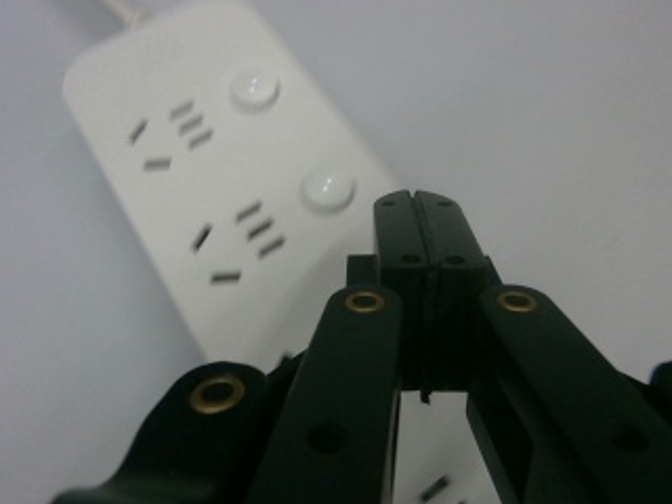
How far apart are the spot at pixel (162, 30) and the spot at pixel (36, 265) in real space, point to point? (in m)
My estimate is 0.090 meters.
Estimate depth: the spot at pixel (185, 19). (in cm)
Estimated at 15.6 centimeters.
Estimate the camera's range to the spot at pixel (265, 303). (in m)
0.119 meters.
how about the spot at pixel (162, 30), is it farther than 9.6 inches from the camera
no
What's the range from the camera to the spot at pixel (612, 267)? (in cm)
The spot at pixel (612, 267) sits about 14.0 centimeters away.
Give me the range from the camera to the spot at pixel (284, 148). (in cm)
13.5 centimeters from the camera.
